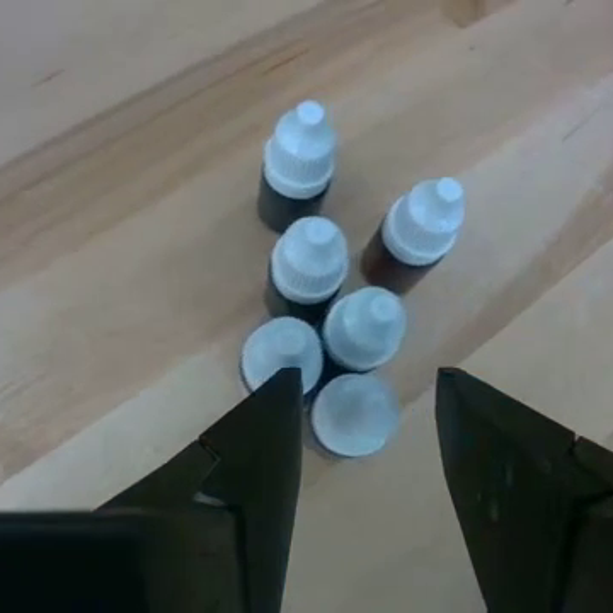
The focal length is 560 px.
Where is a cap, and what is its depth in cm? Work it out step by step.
Pixel: (302, 145)
Edge pixels: (264, 149), (334, 149)
Size in pixels = 334 − 264 = 70 px
Actual size ≈ 1.7 cm
Depth = focal length × actual size / size in pixels = 560 × 1.7 / 70 = 13.6 cm
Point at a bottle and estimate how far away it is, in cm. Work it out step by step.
Pixel: (411, 244)
Edge pixels: (390, 209), (440, 259)
Size in pixels = √((440 − 390)² + (259 − 209)²) = 71 px
Actual size ≈ 1.8 cm
Depth = focal length × actual size / size in pixels = 560 × 1.8 / 71 = 14.2 cm
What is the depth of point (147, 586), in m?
0.035
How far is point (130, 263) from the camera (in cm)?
15.5
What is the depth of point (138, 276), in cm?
15.4
